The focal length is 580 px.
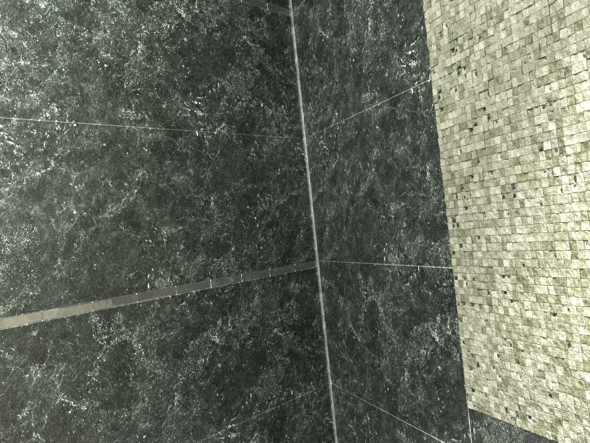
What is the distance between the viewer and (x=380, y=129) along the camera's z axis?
1947 mm

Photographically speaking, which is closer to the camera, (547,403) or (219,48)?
(547,403)

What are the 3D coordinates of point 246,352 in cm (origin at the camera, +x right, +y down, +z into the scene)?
(-18, 50, 227)

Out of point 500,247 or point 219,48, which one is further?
point 219,48

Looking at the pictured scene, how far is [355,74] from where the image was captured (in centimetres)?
208

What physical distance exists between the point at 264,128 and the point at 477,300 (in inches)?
49.3

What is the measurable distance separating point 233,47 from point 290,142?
46 cm

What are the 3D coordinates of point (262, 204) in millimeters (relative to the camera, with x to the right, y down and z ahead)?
(-128, -69, 2394)

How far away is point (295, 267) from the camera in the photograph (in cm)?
250

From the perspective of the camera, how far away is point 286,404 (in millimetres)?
2402

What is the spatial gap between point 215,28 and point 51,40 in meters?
0.65

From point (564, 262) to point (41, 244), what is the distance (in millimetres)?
1420

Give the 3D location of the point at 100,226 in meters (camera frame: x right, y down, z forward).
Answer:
(-0.60, 0.02, 1.89)

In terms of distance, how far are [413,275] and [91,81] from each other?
3.90 feet

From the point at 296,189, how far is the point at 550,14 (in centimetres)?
149

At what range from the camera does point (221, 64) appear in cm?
230

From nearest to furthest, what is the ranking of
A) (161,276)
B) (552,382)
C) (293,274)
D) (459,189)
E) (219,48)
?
1. (552,382)
2. (459,189)
3. (161,276)
4. (219,48)
5. (293,274)

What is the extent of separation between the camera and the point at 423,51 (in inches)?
65.5

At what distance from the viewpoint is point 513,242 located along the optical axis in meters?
1.37

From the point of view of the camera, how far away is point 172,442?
2013mm

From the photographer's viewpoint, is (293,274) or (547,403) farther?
(293,274)

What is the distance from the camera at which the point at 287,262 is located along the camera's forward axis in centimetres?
247

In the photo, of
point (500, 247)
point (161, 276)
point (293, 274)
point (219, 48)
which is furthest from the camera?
point (293, 274)
